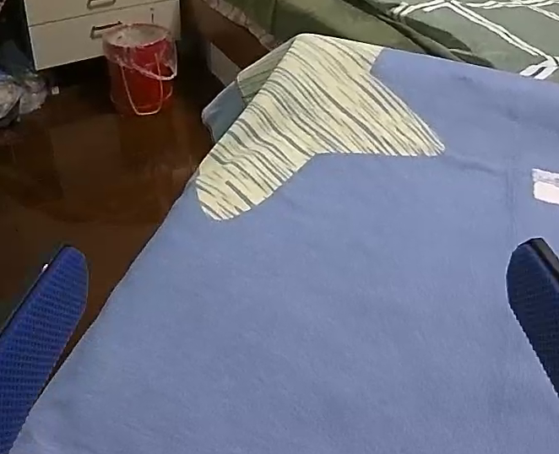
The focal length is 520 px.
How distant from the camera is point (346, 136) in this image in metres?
0.31

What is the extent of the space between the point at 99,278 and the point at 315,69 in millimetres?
1013

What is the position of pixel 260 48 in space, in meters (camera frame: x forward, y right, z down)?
(1.392, -0.055, -0.497)

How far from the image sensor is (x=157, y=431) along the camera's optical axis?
174 millimetres

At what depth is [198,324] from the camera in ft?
0.69

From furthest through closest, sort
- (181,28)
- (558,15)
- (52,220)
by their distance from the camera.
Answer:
(181,28), (52,220), (558,15)

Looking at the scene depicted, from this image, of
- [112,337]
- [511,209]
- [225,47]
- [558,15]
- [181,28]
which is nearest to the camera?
[112,337]

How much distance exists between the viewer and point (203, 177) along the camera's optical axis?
285mm

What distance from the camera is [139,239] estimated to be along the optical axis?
1.31 m

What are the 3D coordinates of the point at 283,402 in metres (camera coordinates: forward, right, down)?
(0.186, 0.001, 0.066)

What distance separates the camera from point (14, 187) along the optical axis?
1.42m

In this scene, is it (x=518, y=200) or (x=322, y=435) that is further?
(x=518, y=200)

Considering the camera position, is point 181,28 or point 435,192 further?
point 181,28

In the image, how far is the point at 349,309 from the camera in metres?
0.22

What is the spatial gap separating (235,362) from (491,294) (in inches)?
4.60

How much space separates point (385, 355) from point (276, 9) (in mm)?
1233

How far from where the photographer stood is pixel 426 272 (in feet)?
0.77

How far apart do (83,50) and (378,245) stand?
5.713ft

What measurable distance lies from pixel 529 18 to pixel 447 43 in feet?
0.97

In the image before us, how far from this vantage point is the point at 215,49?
167.2cm

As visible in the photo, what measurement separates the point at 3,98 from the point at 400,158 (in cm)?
170.6

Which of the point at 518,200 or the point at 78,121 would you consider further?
the point at 78,121

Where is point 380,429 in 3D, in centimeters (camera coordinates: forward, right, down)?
(17.8, 3.5, 7.5)
